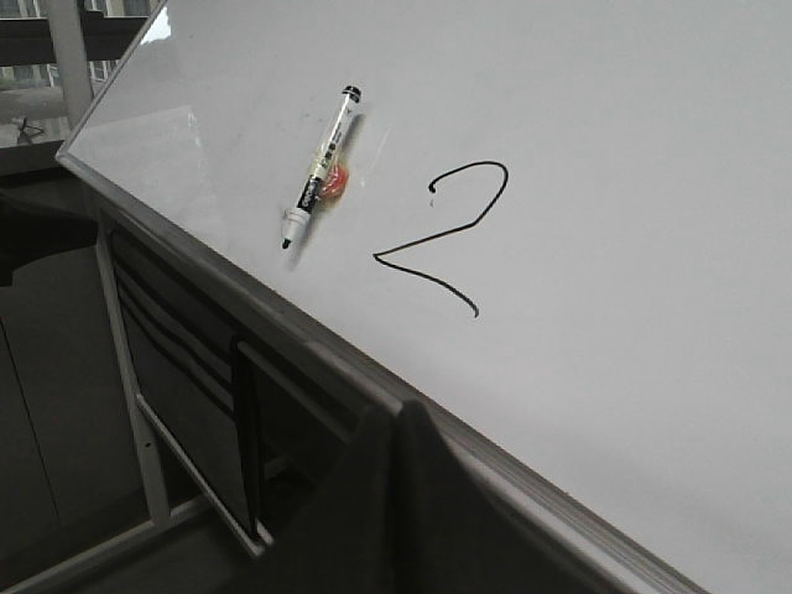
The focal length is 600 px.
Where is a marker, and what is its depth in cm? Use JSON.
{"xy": [298, 215], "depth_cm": 44.9}
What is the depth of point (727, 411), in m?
0.256
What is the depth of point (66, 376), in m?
1.097
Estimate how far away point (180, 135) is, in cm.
67.1
